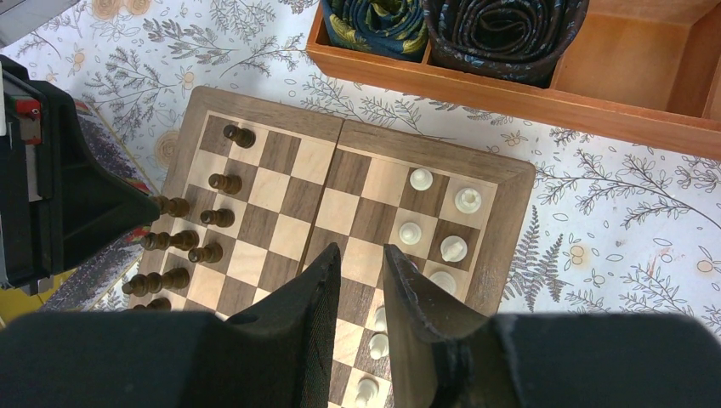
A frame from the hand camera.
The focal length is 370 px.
**Question:** In this picture, how far from the camera is point column 583, row 37? (in cm)
**Answer:** 26.7 centimeters

**Question:** Of point column 147, row 263 and point column 635, row 160, which lies nearer to the camera?
**Answer:** point column 635, row 160

**Question:** Need depth of point column 190, row 330 from the camera. (in cm)
**Answer:** 3.2 centimeters

**Question:** Say the depth of point column 445, row 201. (in cm)
**Answer:** 26.1 centimeters

